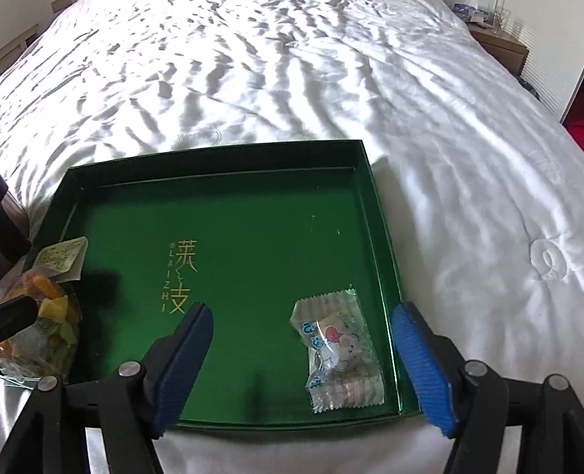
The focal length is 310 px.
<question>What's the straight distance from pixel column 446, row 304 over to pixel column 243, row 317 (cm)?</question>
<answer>14 cm</answer>
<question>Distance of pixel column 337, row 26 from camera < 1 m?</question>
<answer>yes</answer>
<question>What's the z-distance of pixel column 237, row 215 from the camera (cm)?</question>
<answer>25 cm</answer>
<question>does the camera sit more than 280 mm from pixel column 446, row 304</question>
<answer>no</answer>
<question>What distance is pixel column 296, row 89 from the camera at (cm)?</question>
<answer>36 cm</answer>
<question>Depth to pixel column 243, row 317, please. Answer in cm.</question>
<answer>20 cm</answer>
